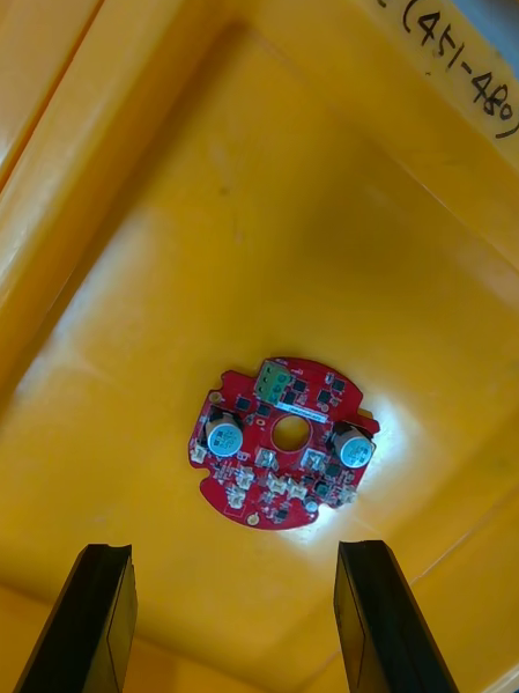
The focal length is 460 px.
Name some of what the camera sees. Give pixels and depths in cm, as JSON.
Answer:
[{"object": "round red circuit board", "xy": [283, 443], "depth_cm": 22.6}]

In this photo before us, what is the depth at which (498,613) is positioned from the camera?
0.252 metres

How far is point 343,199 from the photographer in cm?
19.3

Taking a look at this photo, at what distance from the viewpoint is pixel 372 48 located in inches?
4.87

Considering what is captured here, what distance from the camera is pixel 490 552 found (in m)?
0.265

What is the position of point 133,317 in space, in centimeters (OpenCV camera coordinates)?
(-5.6, -1.3, 20.0)

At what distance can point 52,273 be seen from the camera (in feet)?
0.565

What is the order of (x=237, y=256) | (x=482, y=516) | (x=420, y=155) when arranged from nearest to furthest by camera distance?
1. (x=420, y=155)
2. (x=237, y=256)
3. (x=482, y=516)

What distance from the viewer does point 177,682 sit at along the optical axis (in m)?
0.276

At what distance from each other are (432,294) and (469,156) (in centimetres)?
7.9

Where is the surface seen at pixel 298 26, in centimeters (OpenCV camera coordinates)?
(1.2, -10.1, 14.2)

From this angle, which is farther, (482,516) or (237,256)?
(482,516)

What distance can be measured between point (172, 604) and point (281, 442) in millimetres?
131

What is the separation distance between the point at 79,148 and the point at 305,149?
9.8 centimetres

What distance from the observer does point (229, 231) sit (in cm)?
19.2

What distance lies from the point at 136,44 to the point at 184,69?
6.0cm

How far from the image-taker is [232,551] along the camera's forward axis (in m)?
0.258

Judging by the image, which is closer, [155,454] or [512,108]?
[512,108]
